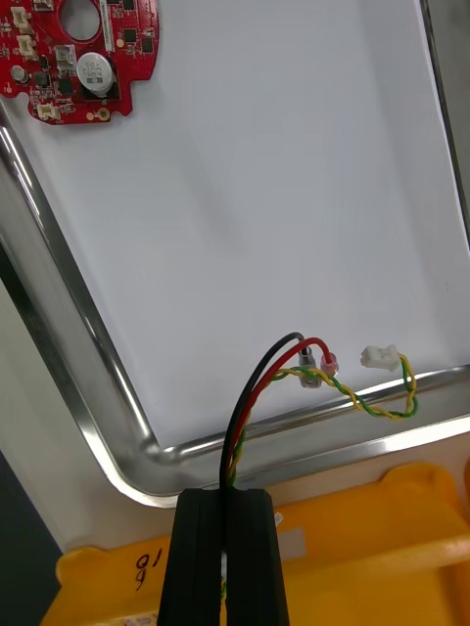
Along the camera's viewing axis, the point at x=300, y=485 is twenty-six centimetres out.
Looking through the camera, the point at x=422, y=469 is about twenty-five centimetres away.
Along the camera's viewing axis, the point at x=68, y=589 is twenty-six centimetres out.
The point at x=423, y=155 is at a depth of twenty centimetres.
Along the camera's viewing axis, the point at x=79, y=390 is twenty-two centimetres out.
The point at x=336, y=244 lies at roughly twenty-one centimetres from the camera.
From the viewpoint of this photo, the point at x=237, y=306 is twenty-three centimetres away.
